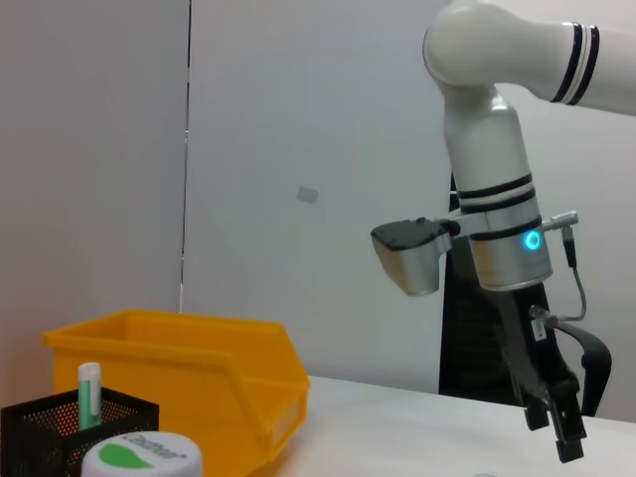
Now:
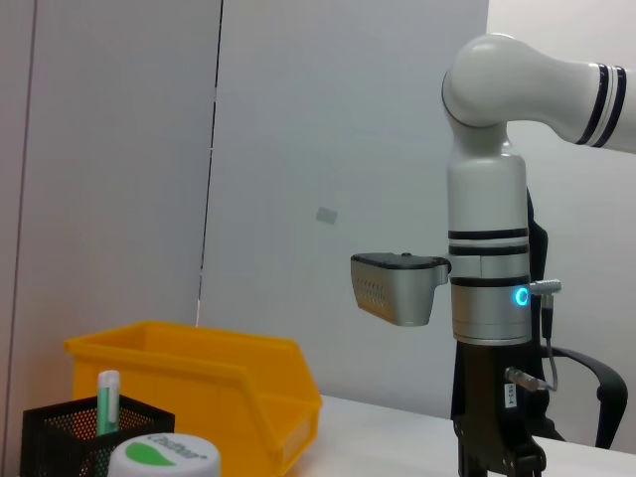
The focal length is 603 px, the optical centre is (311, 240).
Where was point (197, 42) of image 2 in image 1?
[167, 20]
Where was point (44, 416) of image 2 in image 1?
[23, 413]
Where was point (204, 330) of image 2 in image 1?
[187, 316]
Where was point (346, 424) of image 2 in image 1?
[334, 404]
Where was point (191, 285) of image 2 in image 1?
[172, 271]
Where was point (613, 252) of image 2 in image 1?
[593, 221]
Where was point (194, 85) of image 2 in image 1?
[166, 66]
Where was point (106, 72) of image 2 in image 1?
[73, 54]
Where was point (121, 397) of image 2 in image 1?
[103, 389]
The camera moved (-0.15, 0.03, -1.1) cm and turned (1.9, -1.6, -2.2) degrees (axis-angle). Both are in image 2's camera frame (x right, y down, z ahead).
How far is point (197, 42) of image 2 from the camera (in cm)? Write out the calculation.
Same point in image 1: (167, 20)
Lens distortion: small
Without the rotation = (167, 20) rotated by (-1.9, 1.6, 2.2) degrees = (194, 39)
Disparity in x = 194 − 197 = -3 px, too small to triangulate
Estimated depth ≈ 88.7 cm
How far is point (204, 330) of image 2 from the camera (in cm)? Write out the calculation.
Same point in image 1: (187, 316)
Lens distortion: small
Without the rotation = (187, 316) rotated by (-1.9, 1.6, 2.2) degrees = (201, 331)
Disparity in x = 201 − 204 = -3 px, too small to triangulate
Estimated depth ≈ 66.6 cm
